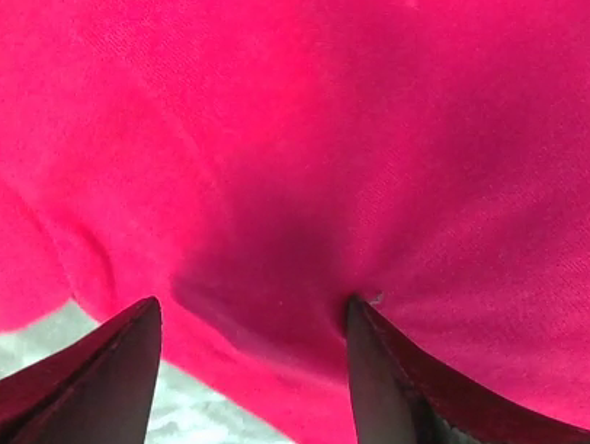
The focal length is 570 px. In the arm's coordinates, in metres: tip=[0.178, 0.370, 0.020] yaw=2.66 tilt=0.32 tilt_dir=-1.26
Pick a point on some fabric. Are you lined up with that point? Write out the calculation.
Fabric: at (246, 108)
Where the gripper would land: (257, 297)
Error right in the picture ~ -0.002 m
Error up in the picture ~ 0.053 m
Picture right, in the arm's axes = (cos(yaw), sin(yaw)) = (cos(2.66), sin(2.66)) = (-0.886, 0.463)
Picture up, in the arm's axes = (-sin(yaw), cos(yaw)) = (-0.463, -0.886)
Move = error right * picture right + error up * picture up = -0.002 * (-0.886, 0.463) + 0.053 * (-0.463, -0.886) = (-0.023, -0.048) m
Target = tip + move = (0.178, 0.370) + (-0.023, -0.048) = (0.155, 0.322) m
Length of the move = sqrt((-0.023)**2 + (-0.048)**2) = 0.053 m
Lined up (within 0.02 m)? 0.053 >= 0.02, so no
